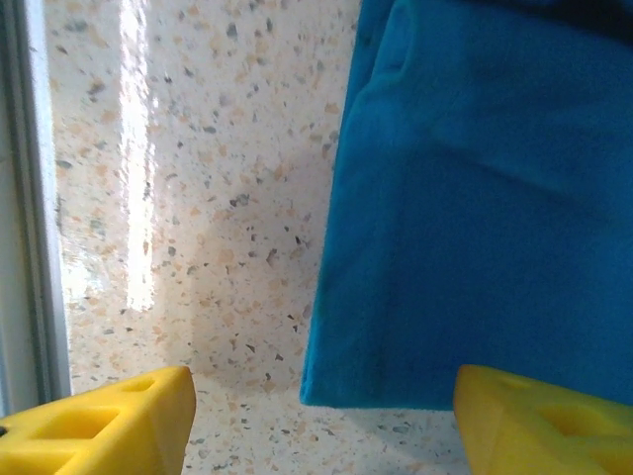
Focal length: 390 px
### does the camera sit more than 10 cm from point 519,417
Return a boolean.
False

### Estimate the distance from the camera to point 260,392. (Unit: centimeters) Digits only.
11.6

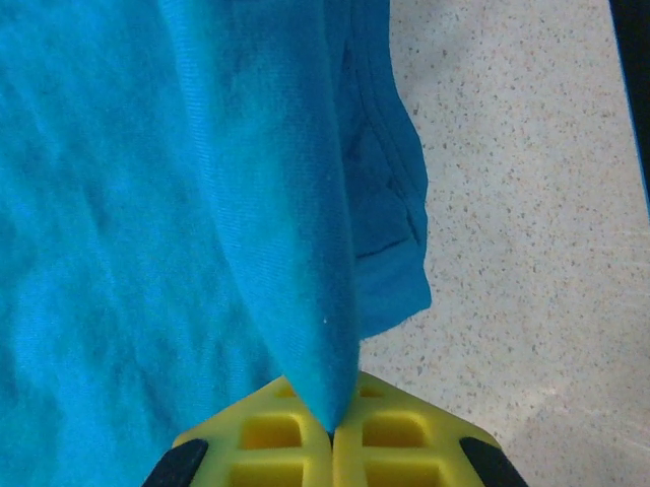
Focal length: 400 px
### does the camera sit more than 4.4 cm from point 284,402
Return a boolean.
True

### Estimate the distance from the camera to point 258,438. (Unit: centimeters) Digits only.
7.1

